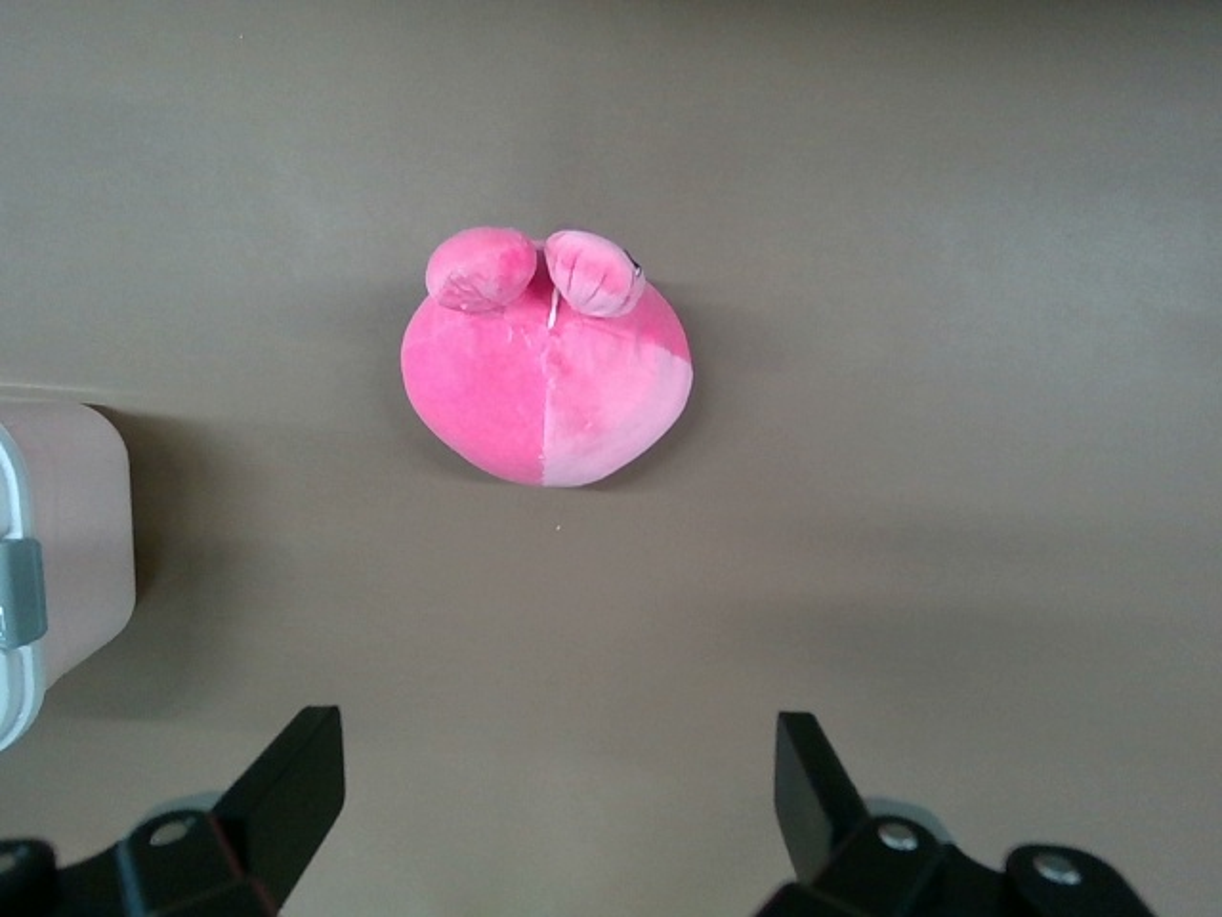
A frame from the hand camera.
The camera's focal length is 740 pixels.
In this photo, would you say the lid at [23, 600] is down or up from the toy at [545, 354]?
down

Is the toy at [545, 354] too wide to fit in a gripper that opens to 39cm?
no

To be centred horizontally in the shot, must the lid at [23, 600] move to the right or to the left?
right

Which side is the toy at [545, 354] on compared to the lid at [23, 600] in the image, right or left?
right

